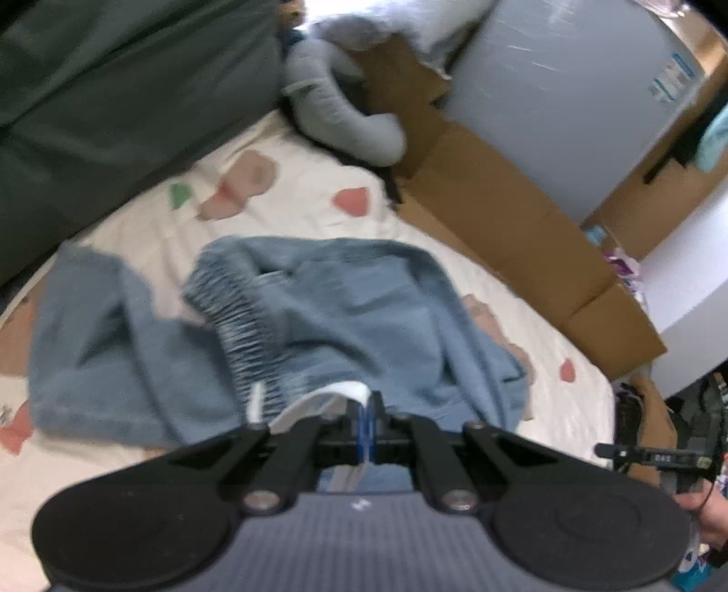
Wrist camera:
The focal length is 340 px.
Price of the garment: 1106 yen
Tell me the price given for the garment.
The garment's price is 1106 yen.
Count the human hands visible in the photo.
There is one human hand visible.
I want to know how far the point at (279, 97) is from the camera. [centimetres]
43.2 cm
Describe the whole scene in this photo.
A blue garment with a gathered elastic section lies crumpled on a cream patterned sheet, with a black and grey gripper in the foreground. Behind it are dark grey-green fabric, a grey U-shaped pillow, brown cardboard and a large grey panel-like object. At the right edge, a hand is next to another black device.
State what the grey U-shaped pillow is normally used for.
It is normally used to support the neck while resting or travelling.
